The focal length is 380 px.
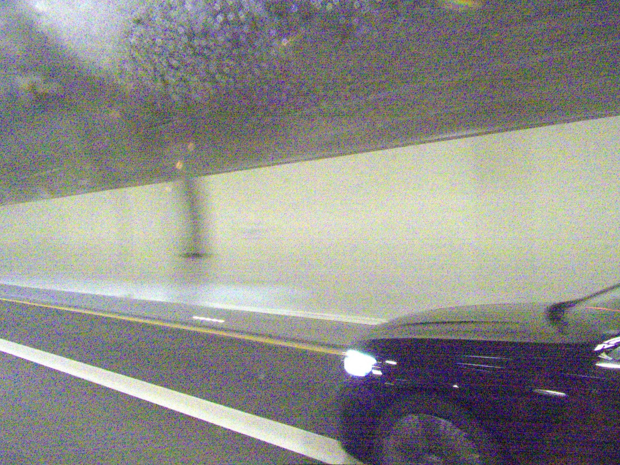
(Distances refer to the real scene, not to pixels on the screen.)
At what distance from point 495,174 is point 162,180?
25.8ft

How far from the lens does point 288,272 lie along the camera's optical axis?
789 cm

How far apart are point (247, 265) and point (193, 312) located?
4.85 feet

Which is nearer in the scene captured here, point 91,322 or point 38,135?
point 91,322

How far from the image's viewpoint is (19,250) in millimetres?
15134

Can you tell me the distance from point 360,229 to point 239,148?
3.18 metres

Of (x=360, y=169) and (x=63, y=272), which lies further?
(x=63, y=272)

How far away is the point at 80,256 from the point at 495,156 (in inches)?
493

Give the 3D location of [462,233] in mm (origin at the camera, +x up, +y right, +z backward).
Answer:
(-12, 2473, -6102)

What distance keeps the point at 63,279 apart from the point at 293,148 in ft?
32.9

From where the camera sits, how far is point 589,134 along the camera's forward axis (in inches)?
199

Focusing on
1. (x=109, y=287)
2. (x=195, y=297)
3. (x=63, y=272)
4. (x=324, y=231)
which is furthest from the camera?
(x=63, y=272)

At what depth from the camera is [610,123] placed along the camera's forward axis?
491 centimetres

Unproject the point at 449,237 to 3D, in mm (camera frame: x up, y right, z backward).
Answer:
(-76, 2300, -6219)

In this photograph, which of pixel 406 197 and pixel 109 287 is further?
pixel 109 287

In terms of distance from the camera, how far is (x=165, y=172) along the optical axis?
9772mm

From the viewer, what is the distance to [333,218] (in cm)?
742

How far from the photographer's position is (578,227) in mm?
5265

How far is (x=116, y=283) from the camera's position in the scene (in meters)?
11.1

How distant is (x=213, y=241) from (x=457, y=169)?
19.0 feet

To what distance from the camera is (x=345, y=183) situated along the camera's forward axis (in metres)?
7.17

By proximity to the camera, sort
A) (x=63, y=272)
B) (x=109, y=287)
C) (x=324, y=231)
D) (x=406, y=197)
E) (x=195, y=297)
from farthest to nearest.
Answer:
(x=63, y=272) → (x=109, y=287) → (x=195, y=297) → (x=324, y=231) → (x=406, y=197)

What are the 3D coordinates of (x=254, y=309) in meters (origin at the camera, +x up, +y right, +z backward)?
(-1.57, -1.18, -8.14)
